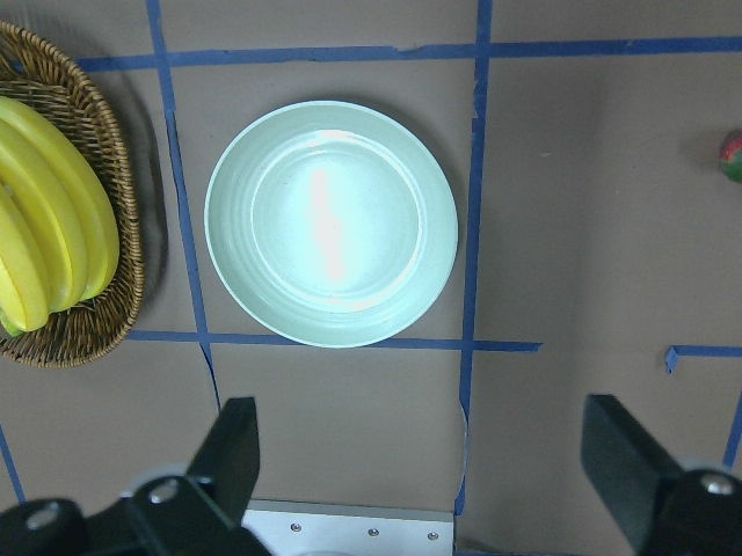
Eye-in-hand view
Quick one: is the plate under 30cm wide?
Yes.
